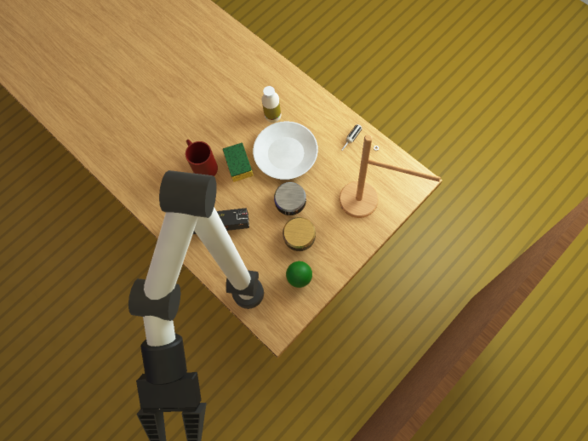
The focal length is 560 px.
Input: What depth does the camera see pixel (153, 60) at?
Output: It's 6 feet away.
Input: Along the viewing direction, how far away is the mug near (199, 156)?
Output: 5 feet or so.
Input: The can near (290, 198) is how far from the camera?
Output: 5 feet or so.
